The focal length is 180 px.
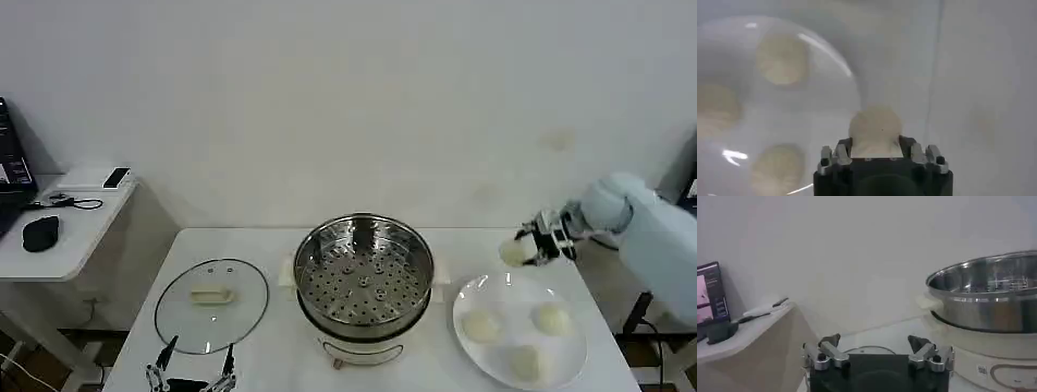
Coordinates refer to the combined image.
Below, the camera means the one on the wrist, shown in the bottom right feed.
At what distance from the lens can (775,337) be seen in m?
0.819

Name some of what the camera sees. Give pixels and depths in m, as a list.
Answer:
- steamer [986, 298]: 0.284 m

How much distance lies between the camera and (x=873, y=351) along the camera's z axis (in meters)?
0.619

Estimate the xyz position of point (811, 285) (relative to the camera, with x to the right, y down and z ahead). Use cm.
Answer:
(-23.3, -3.6, 75.0)

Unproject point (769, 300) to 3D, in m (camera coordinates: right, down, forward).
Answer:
(-0.427, 0.031, 0.772)

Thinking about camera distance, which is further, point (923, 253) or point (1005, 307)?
point (923, 253)

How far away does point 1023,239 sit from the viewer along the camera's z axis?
2.158 feet

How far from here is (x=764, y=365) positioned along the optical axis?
2.831ft

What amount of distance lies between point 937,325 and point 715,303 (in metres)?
0.838

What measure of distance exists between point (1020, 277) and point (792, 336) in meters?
0.861

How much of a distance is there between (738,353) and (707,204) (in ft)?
2.164

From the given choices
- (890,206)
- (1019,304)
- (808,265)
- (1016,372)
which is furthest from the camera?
(808,265)

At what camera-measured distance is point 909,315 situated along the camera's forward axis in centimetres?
76.7

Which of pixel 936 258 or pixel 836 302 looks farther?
pixel 836 302

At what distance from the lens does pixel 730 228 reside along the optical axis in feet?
2.297

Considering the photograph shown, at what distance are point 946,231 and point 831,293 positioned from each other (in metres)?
0.525

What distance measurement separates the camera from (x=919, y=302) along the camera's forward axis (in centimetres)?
39.8

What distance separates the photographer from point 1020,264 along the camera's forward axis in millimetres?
447
